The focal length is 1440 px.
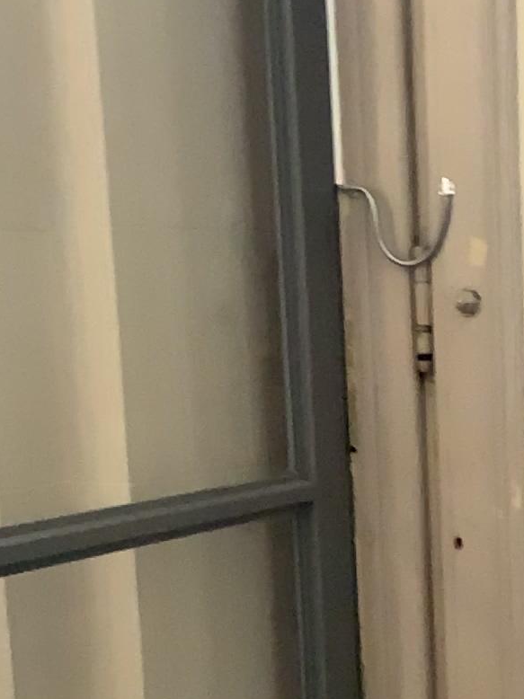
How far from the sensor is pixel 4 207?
3.02 meters

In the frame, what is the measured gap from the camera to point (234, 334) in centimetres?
321

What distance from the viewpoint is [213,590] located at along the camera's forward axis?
3.09 metres

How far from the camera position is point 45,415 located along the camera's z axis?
9.96 ft

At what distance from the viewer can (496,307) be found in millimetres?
2914

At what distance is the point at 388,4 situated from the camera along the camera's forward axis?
3.03 m

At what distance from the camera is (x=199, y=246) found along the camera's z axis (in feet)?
10.2

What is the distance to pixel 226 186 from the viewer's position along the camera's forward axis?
3.20m
